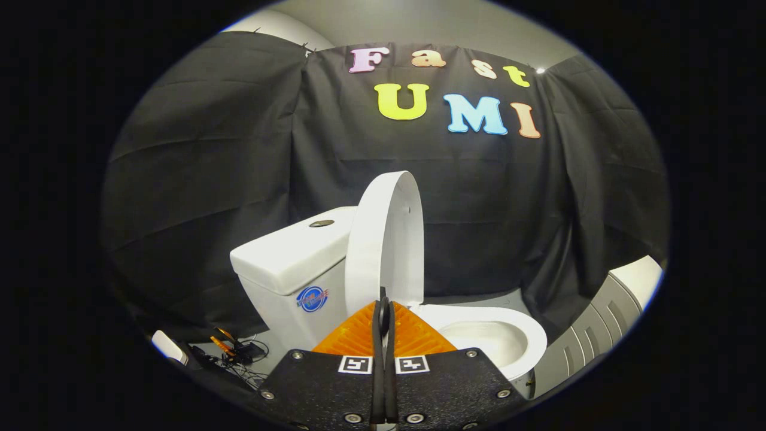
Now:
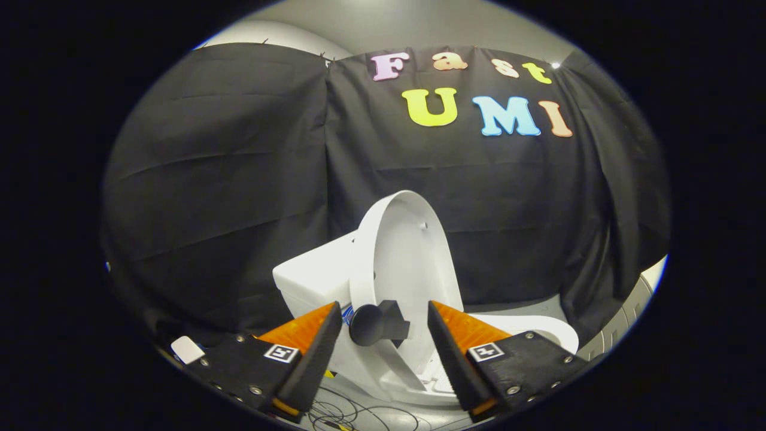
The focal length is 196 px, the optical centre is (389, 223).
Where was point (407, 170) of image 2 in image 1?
[370, 161]
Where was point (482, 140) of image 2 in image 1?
[447, 136]
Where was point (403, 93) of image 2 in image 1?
[376, 86]
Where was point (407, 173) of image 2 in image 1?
[369, 164]
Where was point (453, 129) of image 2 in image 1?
[420, 124]
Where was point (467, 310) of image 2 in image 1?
[427, 302]
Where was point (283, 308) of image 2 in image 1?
[244, 297]
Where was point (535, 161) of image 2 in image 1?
[498, 159]
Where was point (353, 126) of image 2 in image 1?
[321, 116]
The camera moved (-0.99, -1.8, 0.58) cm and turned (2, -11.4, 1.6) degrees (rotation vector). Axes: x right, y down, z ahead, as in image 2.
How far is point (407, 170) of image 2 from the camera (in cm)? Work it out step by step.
Match in image 1: (370, 161)
Lens distortion: too large to triangulate
Depth by eye ≈ 101.7 cm
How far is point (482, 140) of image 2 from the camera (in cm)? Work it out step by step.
Match in image 1: (447, 136)
Lens distortion: too large to triangulate
Depth by eye ≈ 88.6 cm
